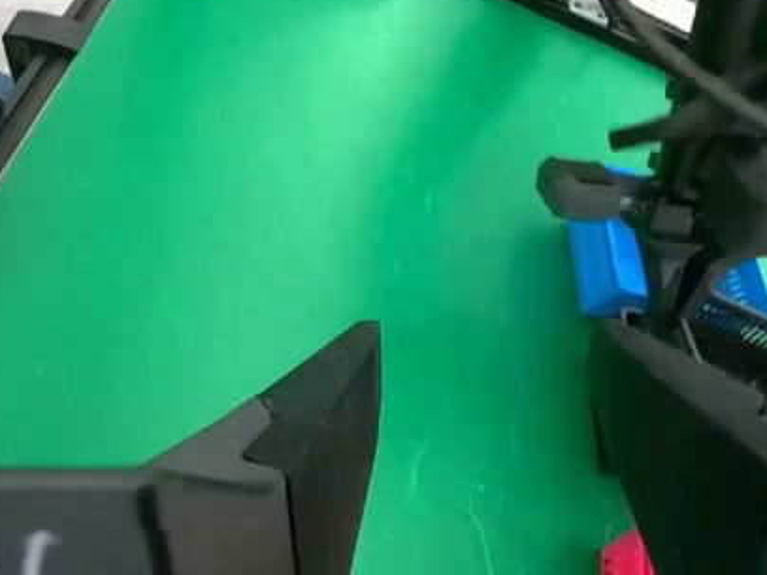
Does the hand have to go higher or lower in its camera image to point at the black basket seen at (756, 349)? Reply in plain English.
Pointing the TCP at the black basket means moving it in the image down.
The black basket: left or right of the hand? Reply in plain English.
The black basket lies to the gripper's right.
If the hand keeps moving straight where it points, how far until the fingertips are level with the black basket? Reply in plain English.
The gripper's remaining advance to be level with the black basket is 11.4 inches.
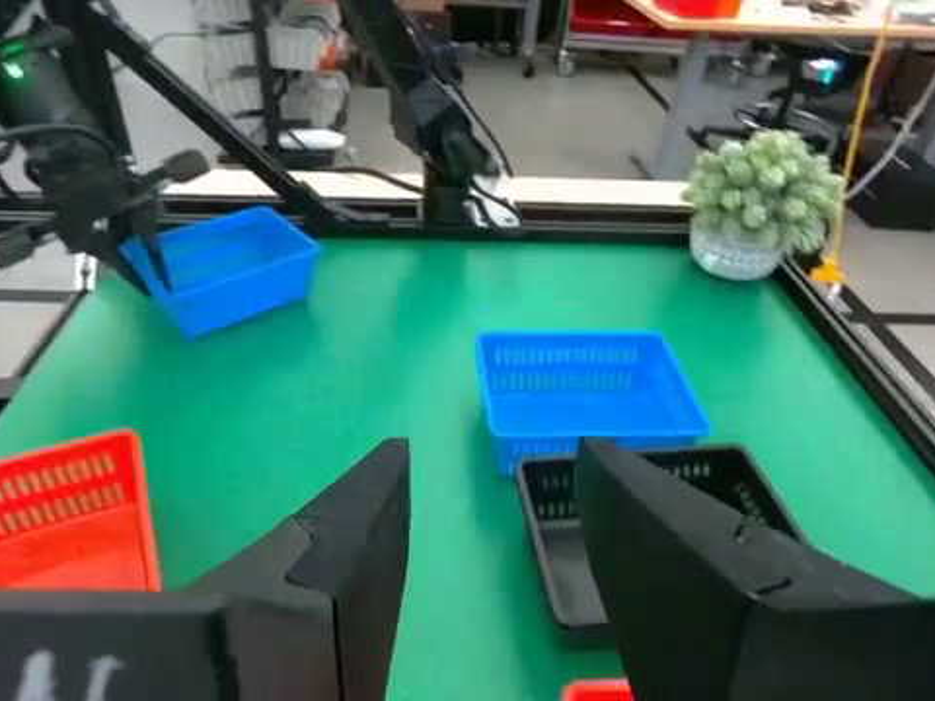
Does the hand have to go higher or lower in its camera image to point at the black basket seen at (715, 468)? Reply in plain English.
Pointing the TCP at the black basket seen at (715, 468) means moving it in the image down.
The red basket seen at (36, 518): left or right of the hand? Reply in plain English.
The red basket seen at (36, 518) lies to the gripper's left.
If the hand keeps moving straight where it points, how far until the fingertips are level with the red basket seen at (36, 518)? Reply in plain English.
The gripper's remaining advance to be level with the red basket seen at (36, 518) is 9.3 inches.
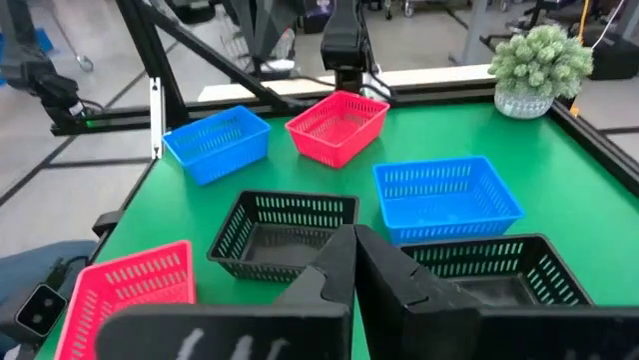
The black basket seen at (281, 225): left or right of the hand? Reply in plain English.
The black basket seen at (281, 225) lies to the gripper's left.
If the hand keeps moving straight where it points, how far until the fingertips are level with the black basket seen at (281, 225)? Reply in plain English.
The gripper's remaining advance to be level with the black basket seen at (281, 225) is 11.3 inches.
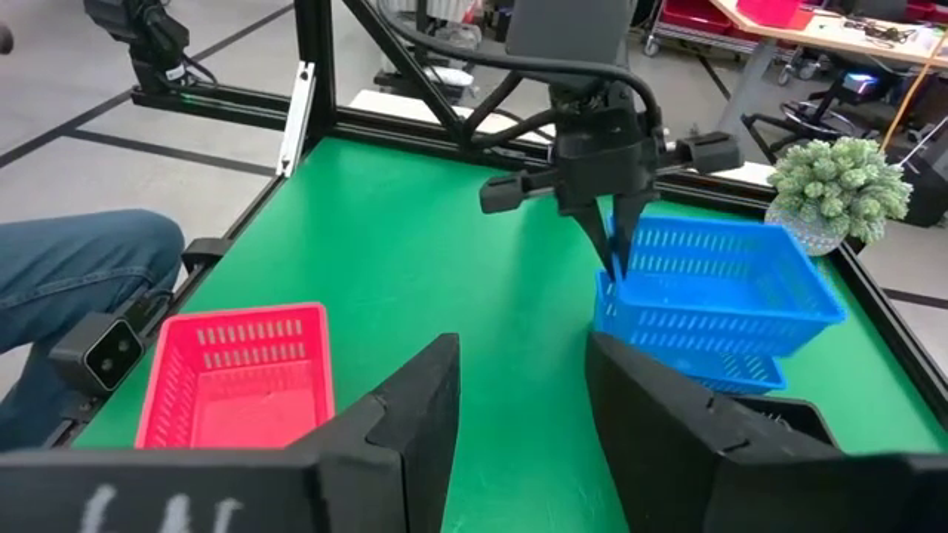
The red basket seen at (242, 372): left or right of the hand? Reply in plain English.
The red basket seen at (242, 372) lies to the gripper's left.
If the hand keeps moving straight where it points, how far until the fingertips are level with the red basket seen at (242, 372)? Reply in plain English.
The gripper's remaining advance to be level with the red basket seen at (242, 372) is 9.2 inches.
